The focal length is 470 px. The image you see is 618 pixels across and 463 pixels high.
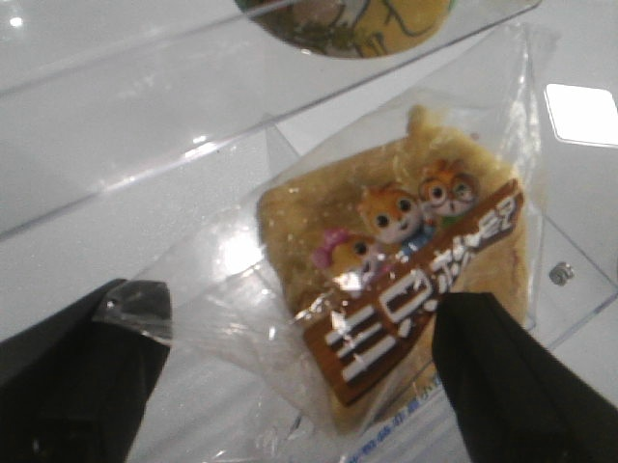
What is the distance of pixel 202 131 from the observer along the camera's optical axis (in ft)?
1.17

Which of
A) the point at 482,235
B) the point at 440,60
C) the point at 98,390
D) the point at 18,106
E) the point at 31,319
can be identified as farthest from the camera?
the point at 440,60

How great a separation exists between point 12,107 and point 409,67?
1.038 feet

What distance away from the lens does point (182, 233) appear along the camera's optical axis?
1.016 ft

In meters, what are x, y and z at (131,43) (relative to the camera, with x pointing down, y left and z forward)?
(-0.139, 0.149, 0.398)

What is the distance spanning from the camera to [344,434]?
127 millimetres

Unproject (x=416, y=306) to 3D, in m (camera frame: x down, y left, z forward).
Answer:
(0.027, -0.030, 0.133)

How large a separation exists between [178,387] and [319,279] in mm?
158

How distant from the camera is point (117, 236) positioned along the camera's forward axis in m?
0.30

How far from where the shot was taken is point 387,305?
5.17 inches

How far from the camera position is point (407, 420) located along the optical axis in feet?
0.86

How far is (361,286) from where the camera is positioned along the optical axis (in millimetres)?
134

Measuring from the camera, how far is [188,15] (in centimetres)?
42.0

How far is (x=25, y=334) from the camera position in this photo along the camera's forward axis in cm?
8.0

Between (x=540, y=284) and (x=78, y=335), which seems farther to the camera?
(x=540, y=284)

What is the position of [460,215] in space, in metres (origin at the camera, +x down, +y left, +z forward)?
(0.002, -0.048, 0.150)

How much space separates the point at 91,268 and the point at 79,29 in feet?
0.74

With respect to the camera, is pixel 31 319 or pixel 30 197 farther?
pixel 30 197

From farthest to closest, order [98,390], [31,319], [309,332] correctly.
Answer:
[31,319] → [309,332] → [98,390]

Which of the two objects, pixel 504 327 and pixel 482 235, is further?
pixel 482 235

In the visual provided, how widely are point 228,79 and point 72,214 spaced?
0.16 metres

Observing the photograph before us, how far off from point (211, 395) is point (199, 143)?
0.18 m
